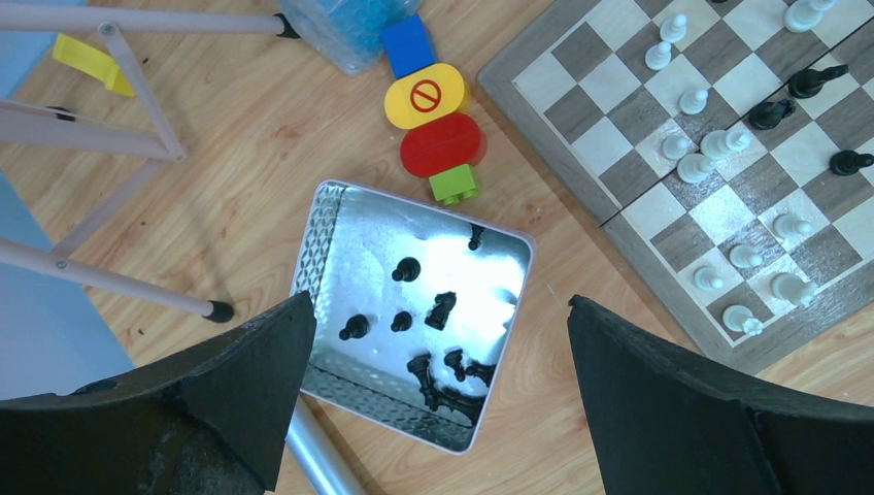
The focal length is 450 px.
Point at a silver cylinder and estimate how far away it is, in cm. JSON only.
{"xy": [326, 469], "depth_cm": 37.9}
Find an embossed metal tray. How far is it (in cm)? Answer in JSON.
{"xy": [371, 227], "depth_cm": 38.1}
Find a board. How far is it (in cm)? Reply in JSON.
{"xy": [590, 105], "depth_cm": 31.1}
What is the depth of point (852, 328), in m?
0.306
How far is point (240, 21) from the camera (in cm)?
32.8
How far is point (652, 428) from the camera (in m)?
0.091
